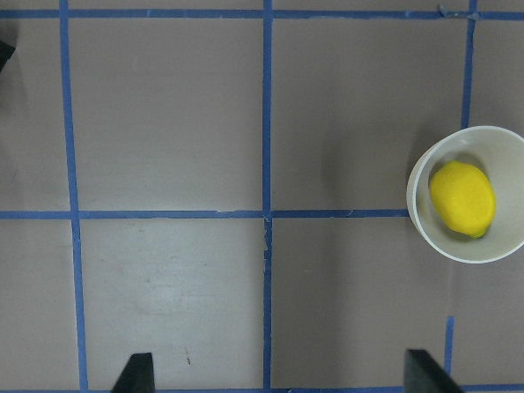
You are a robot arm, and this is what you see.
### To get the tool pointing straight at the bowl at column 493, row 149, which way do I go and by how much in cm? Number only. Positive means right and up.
(+27.6, +9.8)

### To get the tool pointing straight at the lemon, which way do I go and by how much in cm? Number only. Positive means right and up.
(+23.1, +4.7)

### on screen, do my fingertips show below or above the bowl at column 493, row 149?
below

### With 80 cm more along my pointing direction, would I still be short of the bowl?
no

